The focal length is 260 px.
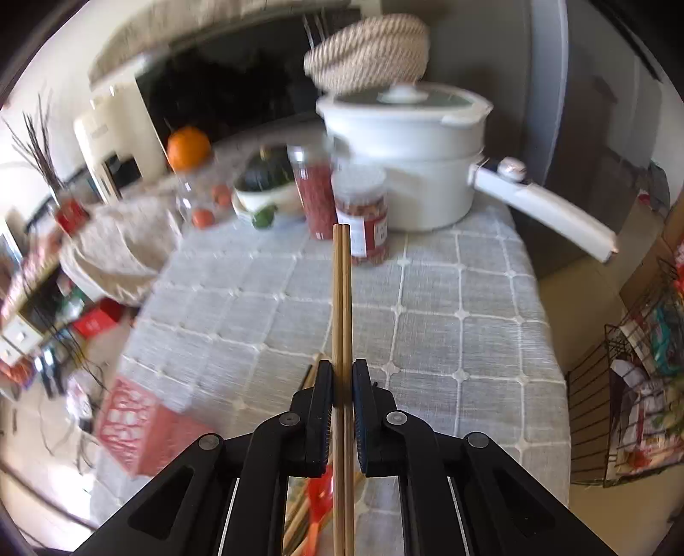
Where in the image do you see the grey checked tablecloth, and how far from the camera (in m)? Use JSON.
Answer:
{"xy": [448, 326], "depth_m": 0.266}

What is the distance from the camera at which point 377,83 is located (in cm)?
23.7

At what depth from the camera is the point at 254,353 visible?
281mm

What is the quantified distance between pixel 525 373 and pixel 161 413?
338mm

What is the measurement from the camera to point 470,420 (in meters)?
0.206

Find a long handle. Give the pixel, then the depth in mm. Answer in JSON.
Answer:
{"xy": [549, 207], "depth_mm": 218}

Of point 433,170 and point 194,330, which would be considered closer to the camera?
point 433,170

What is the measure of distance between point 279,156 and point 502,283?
0.363 metres

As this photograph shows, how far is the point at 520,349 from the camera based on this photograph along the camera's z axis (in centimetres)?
23.2

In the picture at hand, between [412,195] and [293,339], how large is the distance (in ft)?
0.721

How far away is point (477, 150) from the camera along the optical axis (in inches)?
10.36

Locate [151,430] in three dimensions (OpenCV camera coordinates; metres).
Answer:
(-0.151, 0.101, 0.147)

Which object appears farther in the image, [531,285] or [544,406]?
[531,285]

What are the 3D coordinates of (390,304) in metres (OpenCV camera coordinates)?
(0.053, 0.004, 0.293)

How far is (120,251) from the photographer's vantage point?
48.3 centimetres

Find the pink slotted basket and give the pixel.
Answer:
[137,432]

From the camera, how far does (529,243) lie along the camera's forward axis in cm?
44.3

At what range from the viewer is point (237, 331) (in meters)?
0.301

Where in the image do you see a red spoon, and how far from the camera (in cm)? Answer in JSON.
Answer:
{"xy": [318, 499], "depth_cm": 17.8}

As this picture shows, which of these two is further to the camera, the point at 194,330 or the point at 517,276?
the point at 194,330

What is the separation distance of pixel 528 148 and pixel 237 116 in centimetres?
53.8
